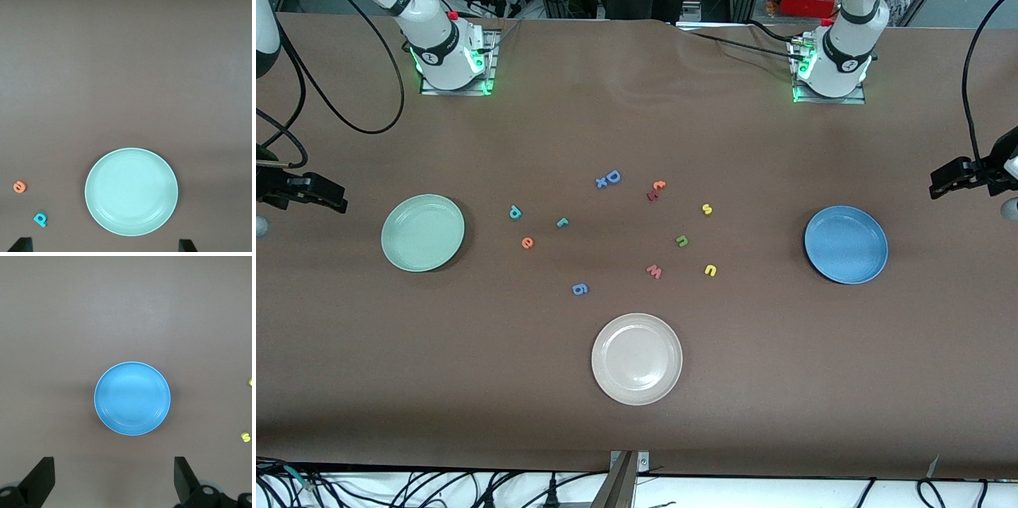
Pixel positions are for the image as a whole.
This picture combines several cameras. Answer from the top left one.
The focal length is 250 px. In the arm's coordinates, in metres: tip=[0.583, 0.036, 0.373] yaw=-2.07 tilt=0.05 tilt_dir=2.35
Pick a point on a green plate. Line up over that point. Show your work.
Green plate: pixel (131, 192)
Going straight down, the gripper lands at: (120, 153)
Offset right in the picture ~ 0.023 m
Offset up in the picture ~ -0.088 m
Picture right, in the arm's axes = (cos(yaw), sin(yaw)) = (cos(-2.07), sin(-2.07)) = (-0.479, -0.878)
Picture up, in the arm's axes = (-sin(yaw), cos(yaw)) = (0.878, -0.479)
Move = offset right * picture right + offset up * picture up = 0.023 * (-0.479, -0.878) + (-0.088) * (0.878, -0.479) = (-0.088, 0.022) m
Target = tip + move = (0.583, 0.036) + (-0.088, 0.022) = (0.495, 0.058) m
Distance to move = sqrt((-0.088)**2 + 0.022**2) = 0.091 m
Lined up before moving (within 0.02 m)? 0.091 >= 0.02, so no
